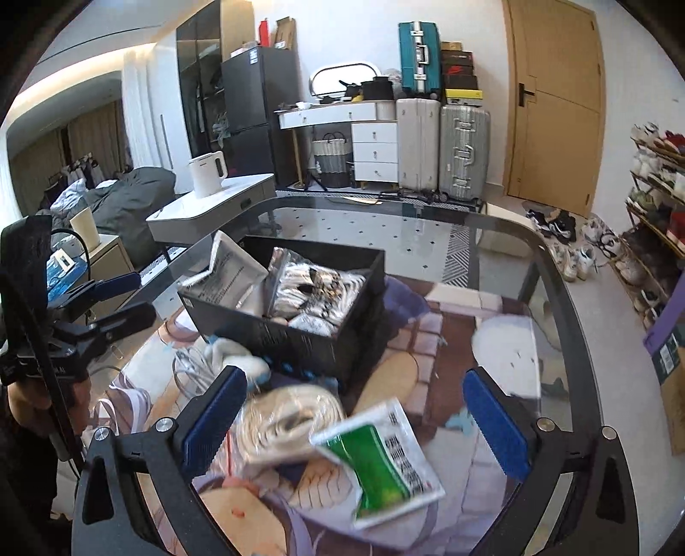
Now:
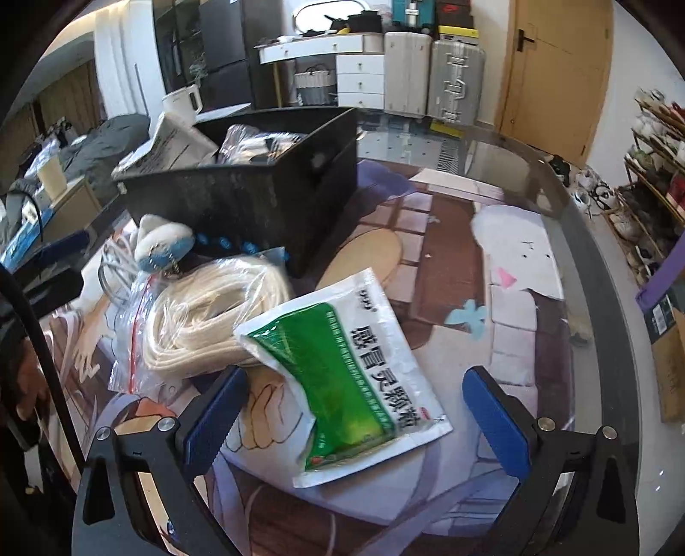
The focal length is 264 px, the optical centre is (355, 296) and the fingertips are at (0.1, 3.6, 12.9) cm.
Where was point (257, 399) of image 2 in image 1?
[321, 478]
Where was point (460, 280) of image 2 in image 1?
[459, 393]
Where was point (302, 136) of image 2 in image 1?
[341, 276]
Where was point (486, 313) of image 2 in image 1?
[475, 420]
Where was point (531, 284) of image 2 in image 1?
[515, 389]
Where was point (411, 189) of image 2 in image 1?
[426, 310]
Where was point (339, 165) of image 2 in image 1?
[373, 305]
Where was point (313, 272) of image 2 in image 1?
[354, 389]
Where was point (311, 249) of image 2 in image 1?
[352, 371]
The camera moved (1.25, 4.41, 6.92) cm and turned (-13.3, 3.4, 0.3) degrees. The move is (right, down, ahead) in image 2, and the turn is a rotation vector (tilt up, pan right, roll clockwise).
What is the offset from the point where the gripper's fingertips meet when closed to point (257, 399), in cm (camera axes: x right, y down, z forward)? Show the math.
Same point in image 1: (321, 478)
Lens distortion: large, but it mostly cancels out here
With the camera's turn undone = (321, 478) rotated by (13.3, -3.4, -0.3) degrees = (311, 400)
Parallax in x = 311 - 257 = 54 px
Pixels from centre = 311 - 355 = -44 px
Depth = (focal length * move right - pixels from centre * move ahead) / parallax = (264 * 1.25 - (-44) * 6.92) / 54 = (330 - (-304.48)) / 54 = 634.48 / 54 = 11.7 cm
Right of the camera ≈ -4.9 cm
Down from the camera ≈ 5.1 cm
Offset = (right, down, depth) - fingertips = (-4.9, 5.1, 11.7) - (0.1, 3.6, 12.9) = (-5.0, 1.5, -1.2) cm
Between the fingers? maybe
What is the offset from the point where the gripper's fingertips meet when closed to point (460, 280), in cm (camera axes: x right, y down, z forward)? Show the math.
Same point in image 1: (459, 393)
Lens distortion: too large to triangulate
Estimated depth ≈ 15.5 cm
Right of the camera ≈ 6.6 cm
Down from the camera ≈ -1.0 cm
Offset = (right, down, depth) - fingertips = (6.6, -1.0, 15.5) - (0.1, 3.6, 12.9) = (6.5, -4.6, 2.6) cm
Between the fingers? no
